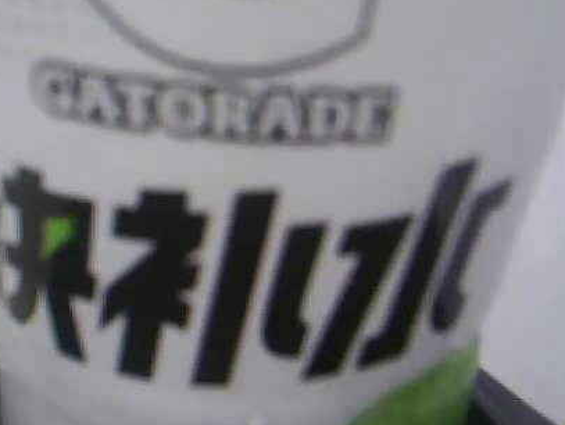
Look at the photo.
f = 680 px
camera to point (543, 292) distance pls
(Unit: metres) around 0.17 metres
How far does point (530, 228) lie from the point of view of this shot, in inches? around 7 inches
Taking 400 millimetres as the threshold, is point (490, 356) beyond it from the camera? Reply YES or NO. NO
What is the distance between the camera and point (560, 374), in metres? around 0.15 metres
